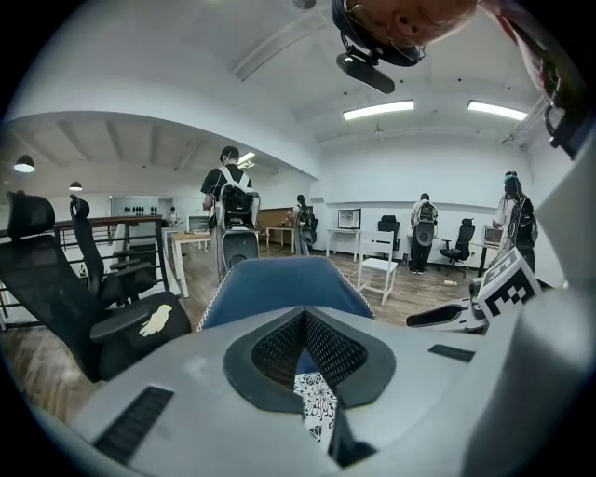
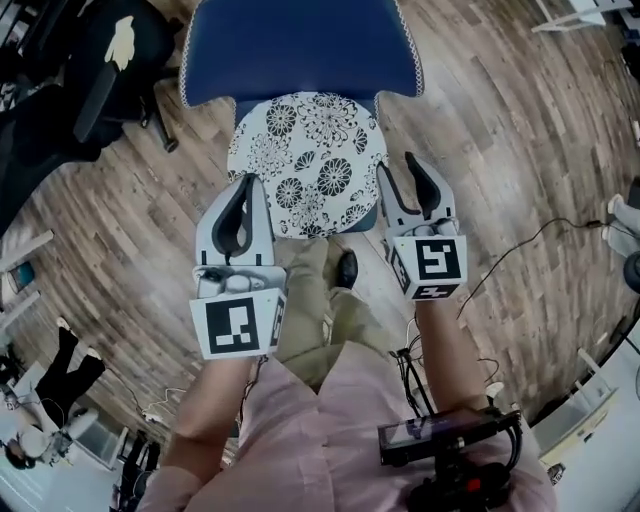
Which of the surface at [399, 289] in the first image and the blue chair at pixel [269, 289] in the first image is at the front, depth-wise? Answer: the blue chair at pixel [269, 289] in the first image
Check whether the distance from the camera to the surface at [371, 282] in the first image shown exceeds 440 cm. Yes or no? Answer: no
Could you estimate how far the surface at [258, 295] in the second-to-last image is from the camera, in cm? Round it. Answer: approximately 30 cm
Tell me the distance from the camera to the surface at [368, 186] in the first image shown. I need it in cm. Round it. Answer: approximately 305 cm
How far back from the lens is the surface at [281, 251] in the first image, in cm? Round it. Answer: approximately 401 cm
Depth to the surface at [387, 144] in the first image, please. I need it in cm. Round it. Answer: approximately 259 cm
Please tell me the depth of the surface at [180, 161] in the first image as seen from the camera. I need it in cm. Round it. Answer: approximately 380 cm
